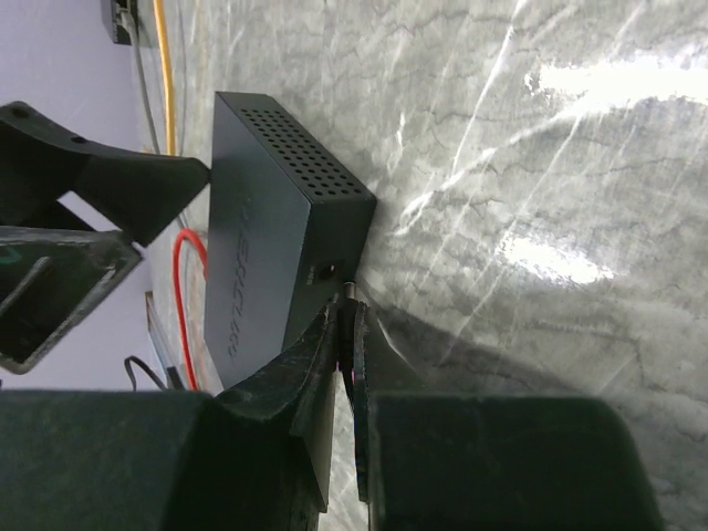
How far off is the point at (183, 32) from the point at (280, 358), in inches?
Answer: about 12.6 in
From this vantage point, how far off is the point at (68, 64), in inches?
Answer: about 21.5 in
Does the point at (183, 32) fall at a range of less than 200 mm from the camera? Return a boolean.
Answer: false
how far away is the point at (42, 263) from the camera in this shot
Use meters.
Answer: about 0.169 m
